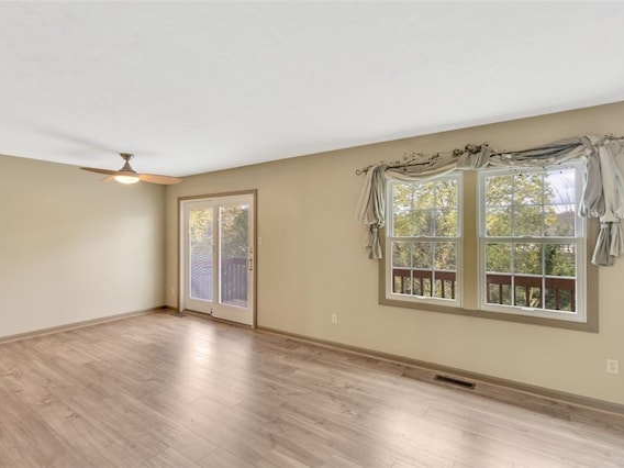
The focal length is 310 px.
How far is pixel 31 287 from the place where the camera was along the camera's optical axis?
430 centimetres

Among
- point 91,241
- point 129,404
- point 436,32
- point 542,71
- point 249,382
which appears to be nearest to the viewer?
point 436,32

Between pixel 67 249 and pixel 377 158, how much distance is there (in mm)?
4853

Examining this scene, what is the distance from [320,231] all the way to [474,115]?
2.17m

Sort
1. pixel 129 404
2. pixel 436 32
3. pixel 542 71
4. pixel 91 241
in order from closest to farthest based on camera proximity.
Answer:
pixel 436 32
pixel 542 71
pixel 129 404
pixel 91 241

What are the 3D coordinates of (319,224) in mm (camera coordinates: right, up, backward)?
(88, 128, -4245)

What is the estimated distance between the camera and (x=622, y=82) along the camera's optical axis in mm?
2374

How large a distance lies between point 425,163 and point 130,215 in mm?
5044

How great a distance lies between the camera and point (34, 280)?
4326mm

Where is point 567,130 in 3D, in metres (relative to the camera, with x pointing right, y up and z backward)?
(2.27, 0.93, -2.88)

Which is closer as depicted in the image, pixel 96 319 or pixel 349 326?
pixel 349 326

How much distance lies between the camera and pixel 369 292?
3.84 metres

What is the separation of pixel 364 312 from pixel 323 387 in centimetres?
113

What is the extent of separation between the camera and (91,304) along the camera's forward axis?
4953 mm

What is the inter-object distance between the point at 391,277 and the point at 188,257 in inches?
156

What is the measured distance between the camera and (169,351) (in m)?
3.87

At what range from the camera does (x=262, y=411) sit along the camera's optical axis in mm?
2571

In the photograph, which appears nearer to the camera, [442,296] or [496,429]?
[496,429]

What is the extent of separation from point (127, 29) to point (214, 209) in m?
3.96

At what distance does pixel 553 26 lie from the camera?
1.72 m

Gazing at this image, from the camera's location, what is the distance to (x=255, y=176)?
4.88 meters

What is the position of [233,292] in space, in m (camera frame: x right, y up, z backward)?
(-1.34, -1.00, -5.18)
